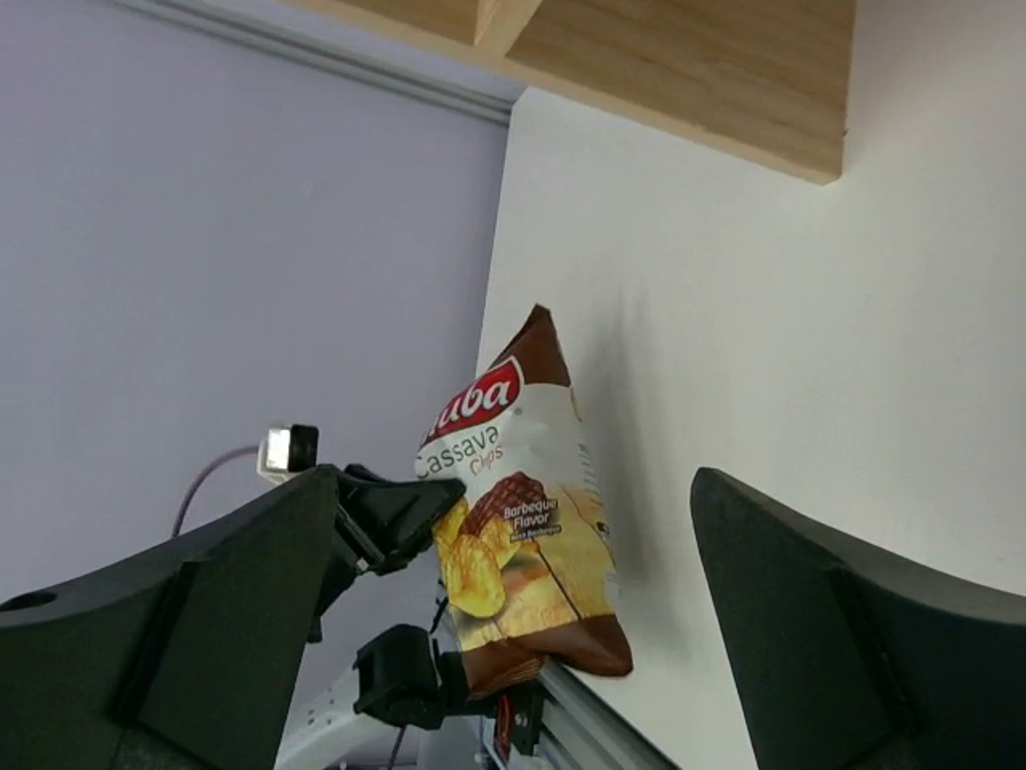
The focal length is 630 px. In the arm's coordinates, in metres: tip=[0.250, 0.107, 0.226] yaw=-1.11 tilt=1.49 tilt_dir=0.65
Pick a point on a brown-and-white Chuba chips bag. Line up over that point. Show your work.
Brown-and-white Chuba chips bag: at (521, 496)
Going straight down, the gripper lands: right of the image
Gap right in the image ~ -0.261 m
Gap up in the image ~ 0.094 m
Image right, in the arm's axes = (cos(yaw), sin(yaw)) = (cos(-1.11), sin(-1.11)) = (0.445, -0.896)
Image up, in the arm's axes = (-sin(yaw), cos(yaw)) = (0.896, 0.445)
Move = gap right * image right + gap up * image up = -0.261 * (0.445, -0.896) + 0.094 * (0.896, 0.445) = (-0.032, 0.276) m
Goal = tip + move = (0.250, 0.107) + (-0.032, 0.276) = (0.218, 0.383) m
Length of the move = sqrt((-0.032)**2 + 0.276**2) = 0.278 m
Already lined up (within 0.02 m)? 0.278 >= 0.02, so no
